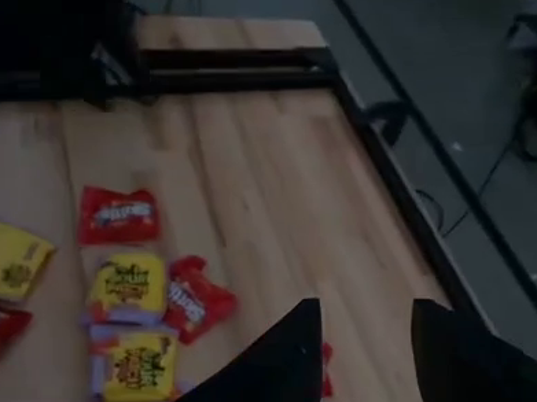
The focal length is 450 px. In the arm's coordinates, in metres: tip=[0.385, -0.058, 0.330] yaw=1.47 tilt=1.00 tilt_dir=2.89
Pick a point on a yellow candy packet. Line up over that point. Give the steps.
Yellow candy packet: pixel (0, 254)
Spot straight below the gripper: below the image
Gap right in the image ≈ -0.259 m
Gap up in the image ≈ 0.183 m
Image right, in the arm's axes = (cos(yaw), sin(yaw)) = (cos(1.47), sin(1.47)) = (0.101, 0.995)
Image up, in the arm's axes = (-sin(yaw), cos(yaw)) = (-0.995, 0.101)
Move = gap right * image right + gap up * image up = -0.259 * (0.101, 0.995) + 0.183 * (-0.995, 0.101) = (-0.208, -0.239) m
Target = tip + move = (0.385, -0.058) + (-0.208, -0.239) = (0.177, -0.297) m
Length of the move = sqrt((-0.208)^2 + (-0.239)^2) = 0.317 m
Lined up before the move (within 0.02 m)? 0.317 >= 0.02, so no
